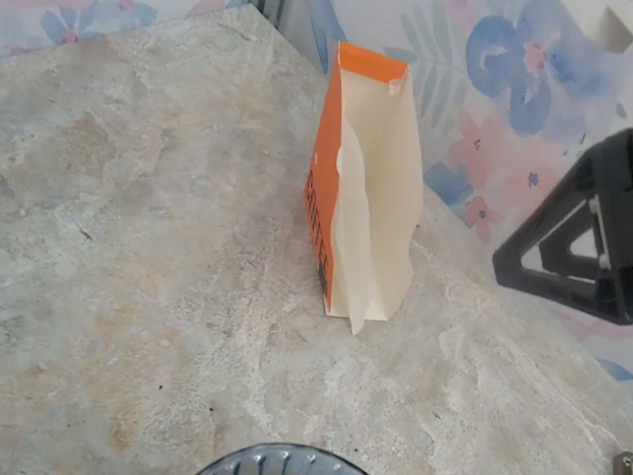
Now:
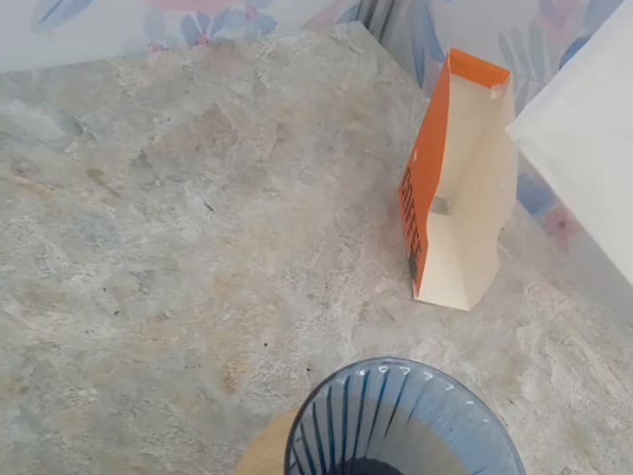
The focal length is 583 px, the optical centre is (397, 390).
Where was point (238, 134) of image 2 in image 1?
[117, 145]
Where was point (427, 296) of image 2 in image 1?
[339, 310]
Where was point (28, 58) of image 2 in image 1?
out of view
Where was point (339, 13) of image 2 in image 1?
out of view
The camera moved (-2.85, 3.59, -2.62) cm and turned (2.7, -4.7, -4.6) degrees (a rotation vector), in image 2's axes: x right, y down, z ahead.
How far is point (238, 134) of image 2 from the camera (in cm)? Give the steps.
Same point in image 1: (117, 145)
Lens distortion: small, but non-square pixels can throw off triangulation
Depth by eye ≈ 50.4 cm
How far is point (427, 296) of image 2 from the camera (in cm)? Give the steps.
Same point in image 1: (339, 310)
Lens distortion: small, but non-square pixels can throw off triangulation
Depth by eye ≈ 49.7 cm
